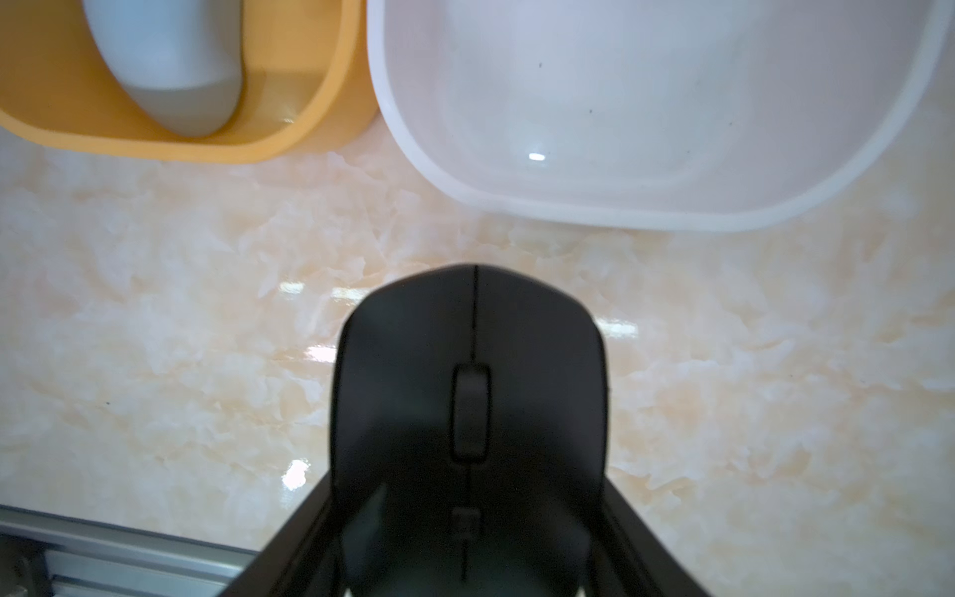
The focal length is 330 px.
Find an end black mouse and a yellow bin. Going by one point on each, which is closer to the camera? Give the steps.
End black mouse: pixel (469, 394), depth ≈ 6.3 cm
Yellow bin: pixel (326, 79), depth ≈ 10.6 cm
Compare the depths: 6.3 < 10.6
Closer: end black mouse
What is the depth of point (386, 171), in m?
0.176
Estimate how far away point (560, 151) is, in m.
0.164
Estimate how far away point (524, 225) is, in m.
0.175
